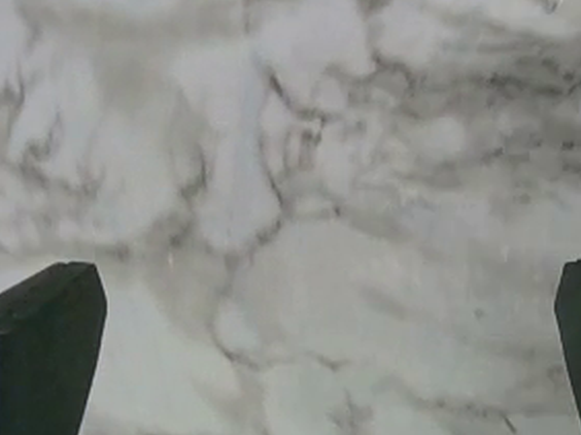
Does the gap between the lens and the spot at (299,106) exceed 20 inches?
nope

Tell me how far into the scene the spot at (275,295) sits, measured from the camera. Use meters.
0.270 meters

